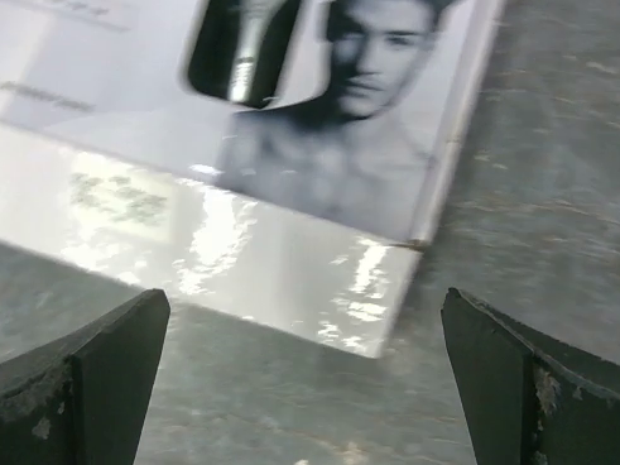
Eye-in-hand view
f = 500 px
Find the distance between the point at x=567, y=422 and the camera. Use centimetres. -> 8.0 cm from the camera.
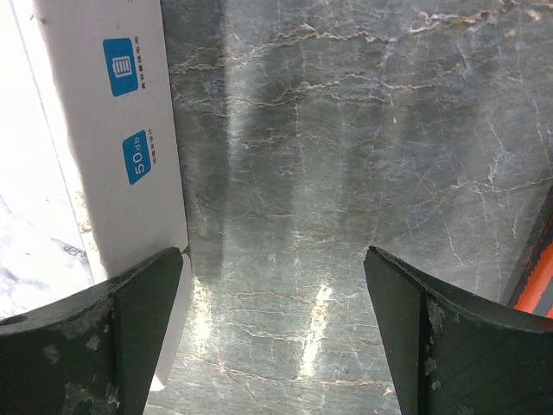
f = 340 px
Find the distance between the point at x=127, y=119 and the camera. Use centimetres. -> 11.3 cm from the camera.
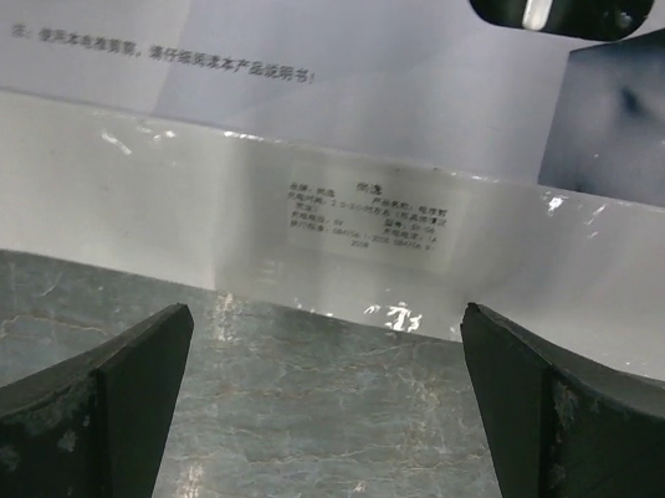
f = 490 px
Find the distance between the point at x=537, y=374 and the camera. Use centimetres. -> 9.7 cm from the camera.
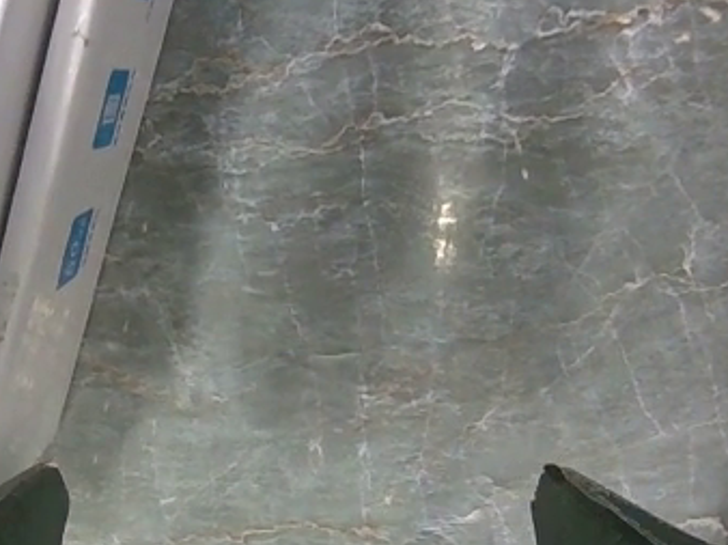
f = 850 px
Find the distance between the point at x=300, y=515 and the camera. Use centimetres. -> 22.0 cm from the camera.
